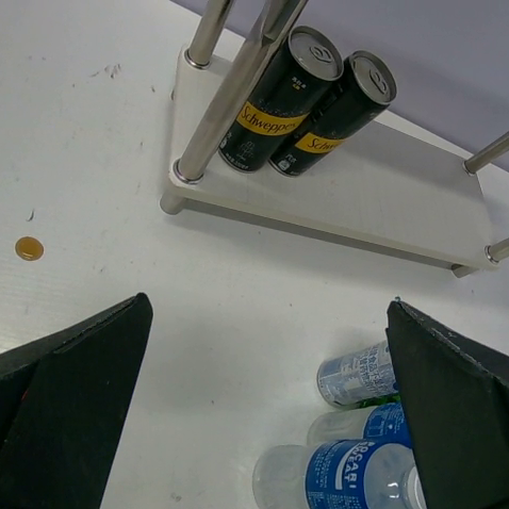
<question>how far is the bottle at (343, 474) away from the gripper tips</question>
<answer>Distance is 18.9 cm.</answer>
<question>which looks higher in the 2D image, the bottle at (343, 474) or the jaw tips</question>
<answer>The jaw tips are higher in the 2D image.</answer>
